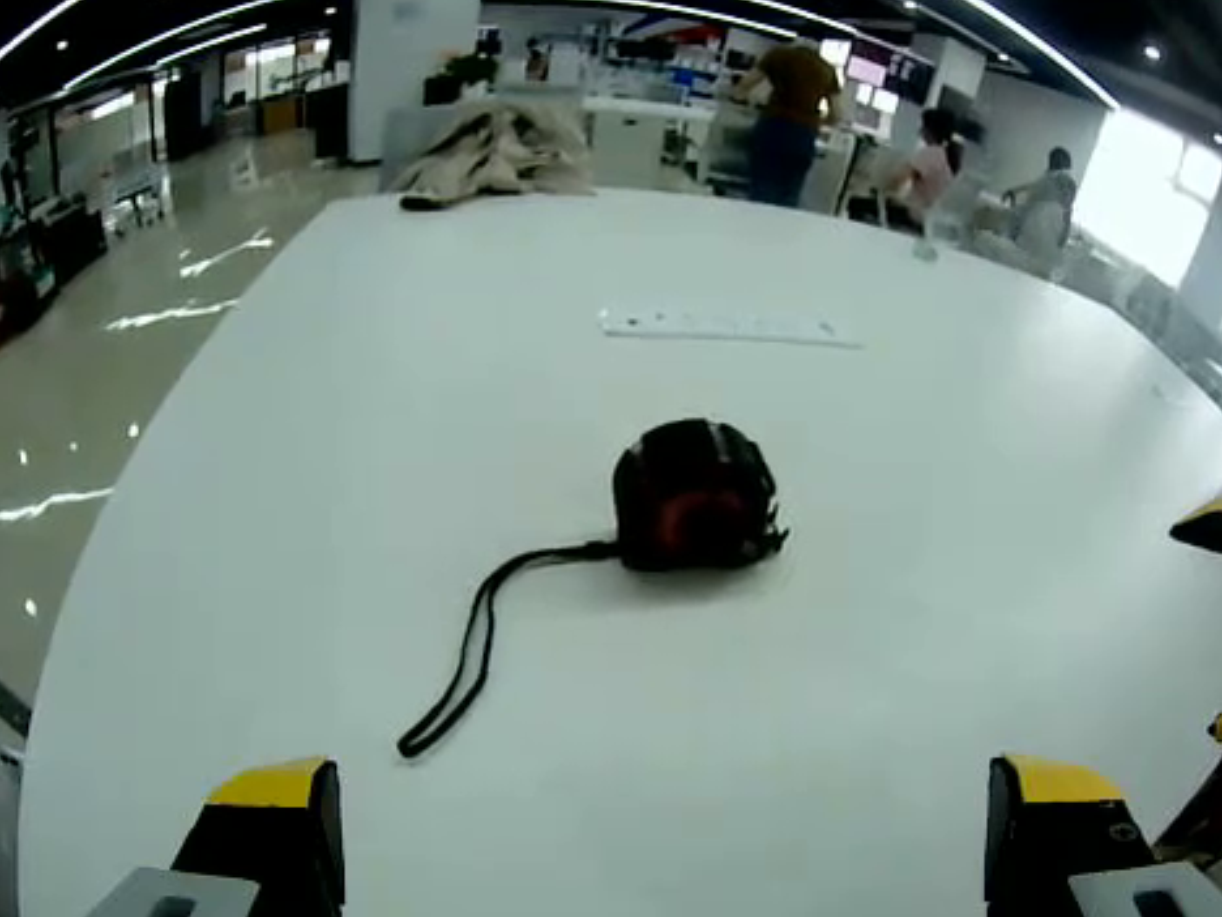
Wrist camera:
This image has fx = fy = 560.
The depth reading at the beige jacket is 89.9 cm.
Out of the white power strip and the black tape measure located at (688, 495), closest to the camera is the black tape measure.
